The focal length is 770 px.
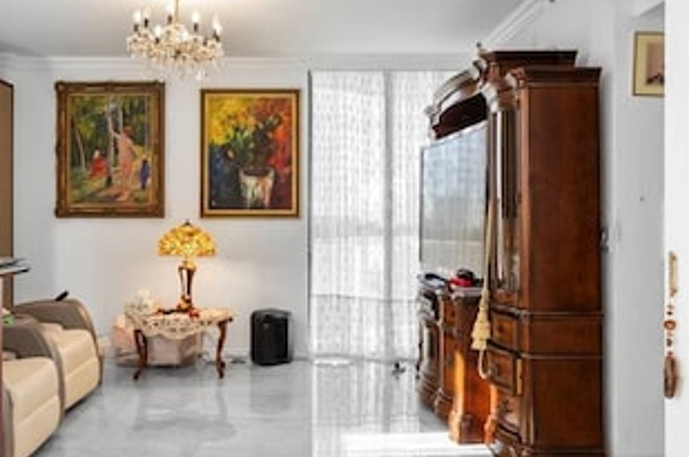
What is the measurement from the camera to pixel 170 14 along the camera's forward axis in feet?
17.7

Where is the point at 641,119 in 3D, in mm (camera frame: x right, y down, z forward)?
(1520, -568, 4033)

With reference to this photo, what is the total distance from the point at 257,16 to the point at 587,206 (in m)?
2.83

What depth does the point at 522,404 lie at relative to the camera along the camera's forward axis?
4.12 meters

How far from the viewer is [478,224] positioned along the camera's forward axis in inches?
188

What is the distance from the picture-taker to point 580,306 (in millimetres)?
4080

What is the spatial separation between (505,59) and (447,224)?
1.53 m

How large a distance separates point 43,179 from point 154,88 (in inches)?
54.2

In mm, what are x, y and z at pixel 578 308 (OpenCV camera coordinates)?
(1204, 409, 4080)

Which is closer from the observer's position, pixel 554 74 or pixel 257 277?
pixel 554 74

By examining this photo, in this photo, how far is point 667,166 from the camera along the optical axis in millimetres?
2530

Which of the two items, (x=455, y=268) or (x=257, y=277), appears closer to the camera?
(x=455, y=268)

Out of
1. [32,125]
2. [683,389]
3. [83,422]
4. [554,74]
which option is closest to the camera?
[683,389]

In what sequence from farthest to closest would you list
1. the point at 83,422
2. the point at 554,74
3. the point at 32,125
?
the point at 32,125 > the point at 83,422 > the point at 554,74

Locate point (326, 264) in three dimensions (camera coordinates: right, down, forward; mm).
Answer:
(-178, 330, 7306)

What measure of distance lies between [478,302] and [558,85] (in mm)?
1370

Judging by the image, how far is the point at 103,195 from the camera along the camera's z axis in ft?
23.3

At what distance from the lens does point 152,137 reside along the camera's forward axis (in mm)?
7091

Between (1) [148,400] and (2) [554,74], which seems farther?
(1) [148,400]

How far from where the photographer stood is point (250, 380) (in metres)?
6.39

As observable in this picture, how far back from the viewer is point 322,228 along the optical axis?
23.9ft

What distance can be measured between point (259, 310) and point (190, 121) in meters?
1.89

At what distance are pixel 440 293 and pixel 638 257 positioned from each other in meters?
1.40
